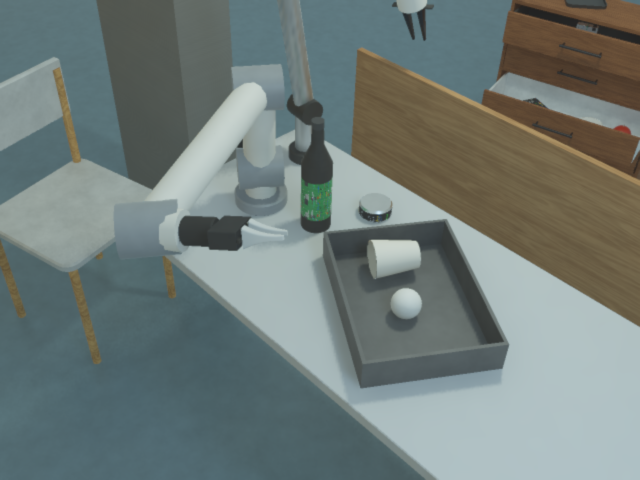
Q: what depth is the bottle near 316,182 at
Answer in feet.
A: 5.7
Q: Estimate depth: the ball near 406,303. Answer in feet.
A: 5.2
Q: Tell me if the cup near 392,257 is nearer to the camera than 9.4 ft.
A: Yes
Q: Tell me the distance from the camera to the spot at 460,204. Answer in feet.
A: 7.3
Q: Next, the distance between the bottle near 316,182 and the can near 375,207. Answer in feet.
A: 0.7
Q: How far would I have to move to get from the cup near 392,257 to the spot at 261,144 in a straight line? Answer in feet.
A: 1.4
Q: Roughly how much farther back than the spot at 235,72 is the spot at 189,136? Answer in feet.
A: 3.3
